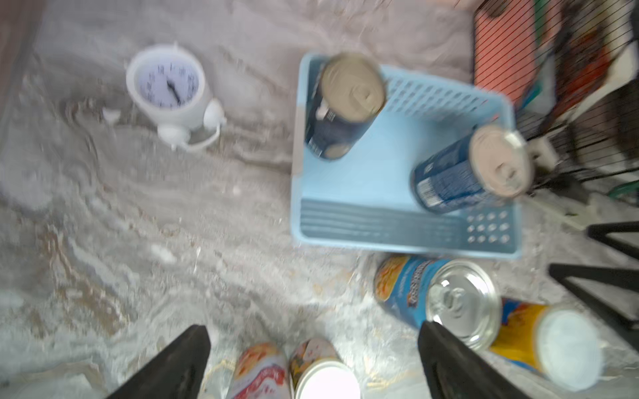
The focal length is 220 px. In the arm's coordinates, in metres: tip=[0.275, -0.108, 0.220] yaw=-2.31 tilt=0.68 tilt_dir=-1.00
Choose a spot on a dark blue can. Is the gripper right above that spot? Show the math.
Dark blue can: at (480, 171)
Going straight down, the gripper lands at: (281, 275)
Error right in the image ≈ 0.207 m
Error up in the image ≈ 0.110 m
Image right, in the arm's axes = (cos(yaw), sin(yaw)) = (cos(-2.31), sin(-2.31)) = (-0.674, -0.739)
Image up, in the arm's axes = (-sin(yaw), cos(yaw)) = (0.739, -0.674)
Move = error right × image right + error up × image up = 0.207 × (-0.674, -0.739) + 0.110 × (0.739, -0.674) = (-0.058, -0.227) m
Target = tip + move = (0.275, -0.108) + (-0.058, -0.227) = (0.217, -0.335) m
Distance to move = √((-0.058)² + (-0.227)²) = 0.234 m
Lined up (within 0.02 m)? 0.234 ≥ 0.02, so no
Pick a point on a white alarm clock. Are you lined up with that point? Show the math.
White alarm clock: at (167, 86)
Going straight down, the gripper lands at: (281, 275)
Error right in the image ≈ -0.148 m
Error up in the image ≈ 0.220 m
Image right, in the arm's axes = (cos(yaw), sin(yaw)) = (cos(-2.31), sin(-2.31)) = (-0.674, -0.739)
Image up, in the arm's axes = (-sin(yaw), cos(yaw)) = (0.739, -0.674)
Move = error right × image right + error up × image up = -0.148 × (-0.674, -0.739) + 0.220 × (0.739, -0.674) = (0.262, -0.039) m
Target = tip + move = (0.275, -0.108) + (0.262, -0.039) = (0.537, -0.147) m
Distance to move = √(0.262² + (-0.039)²) = 0.265 m
Lined up (within 0.02 m)? 0.265 ≥ 0.02, so no
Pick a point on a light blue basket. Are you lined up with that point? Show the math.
Light blue basket: at (356, 206)
Going straight down, the gripper lands at: (281, 275)
Error right in the image ≈ 0.105 m
Error up in the image ≈ 0.088 m
Image right, in the arm's axes = (cos(yaw), sin(yaw)) = (cos(-2.31), sin(-2.31)) = (-0.674, -0.739)
Image up, in the arm's axes = (-sin(yaw), cos(yaw)) = (0.739, -0.674)
Move = error right × image right + error up × image up = 0.105 × (-0.674, -0.739) + 0.088 × (0.739, -0.674) = (-0.006, -0.137) m
Target = tip + move = (0.275, -0.108) + (-0.006, -0.137) = (0.269, -0.245) m
Distance to move = √((-0.006)² + (-0.137)²) = 0.137 m
Lined up (within 0.02 m)? 0.137 ≥ 0.02, so no
